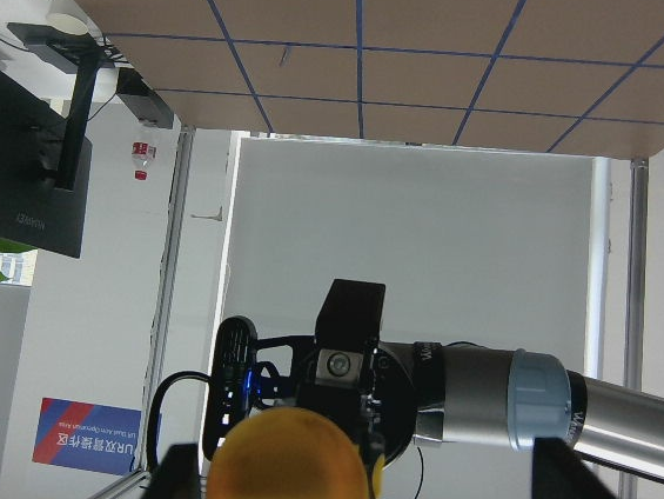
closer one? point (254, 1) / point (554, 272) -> point (254, 1)
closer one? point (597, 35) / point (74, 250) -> point (597, 35)
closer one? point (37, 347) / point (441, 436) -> point (441, 436)
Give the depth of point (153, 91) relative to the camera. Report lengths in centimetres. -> around 135 cm
